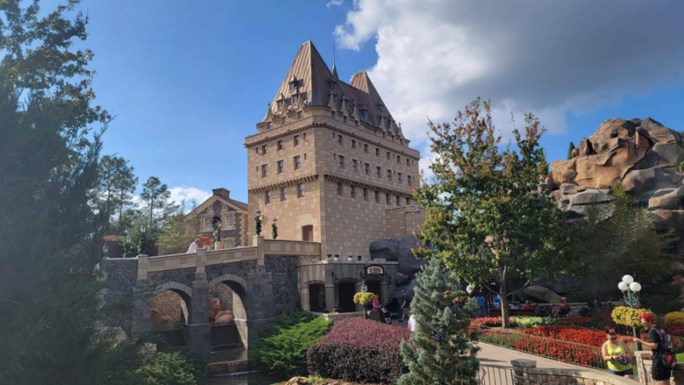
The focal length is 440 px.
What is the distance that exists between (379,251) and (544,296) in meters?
15.4

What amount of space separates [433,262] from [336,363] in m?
9.37

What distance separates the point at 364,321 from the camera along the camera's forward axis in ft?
79.3

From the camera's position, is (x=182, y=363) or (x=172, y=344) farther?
(x=172, y=344)

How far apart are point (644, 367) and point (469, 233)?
1159 cm

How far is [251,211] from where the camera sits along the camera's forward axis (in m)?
45.9

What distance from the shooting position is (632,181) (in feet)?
122

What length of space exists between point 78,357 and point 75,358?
0.05 metres

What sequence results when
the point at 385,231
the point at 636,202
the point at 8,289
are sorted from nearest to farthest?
1. the point at 8,289
2. the point at 636,202
3. the point at 385,231

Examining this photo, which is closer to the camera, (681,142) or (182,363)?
(182,363)

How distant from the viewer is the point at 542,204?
2261cm

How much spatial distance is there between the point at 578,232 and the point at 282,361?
17.7 meters

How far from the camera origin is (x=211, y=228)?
4934 centimetres

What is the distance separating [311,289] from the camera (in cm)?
3706

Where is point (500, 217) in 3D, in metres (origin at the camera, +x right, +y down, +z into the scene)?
(7.94, 1.25, 21.78)

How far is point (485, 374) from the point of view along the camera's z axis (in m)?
15.0

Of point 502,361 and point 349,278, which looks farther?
point 349,278

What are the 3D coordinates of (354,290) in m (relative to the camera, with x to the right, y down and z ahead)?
(1.08, 8.55, 38.03)

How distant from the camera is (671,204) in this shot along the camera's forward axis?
33.9 metres

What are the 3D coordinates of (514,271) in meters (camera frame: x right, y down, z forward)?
(8.86, 4.04, 22.44)

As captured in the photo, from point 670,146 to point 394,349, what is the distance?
114 ft

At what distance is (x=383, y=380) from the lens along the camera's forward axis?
696 inches

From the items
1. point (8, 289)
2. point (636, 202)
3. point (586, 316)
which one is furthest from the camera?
point (636, 202)
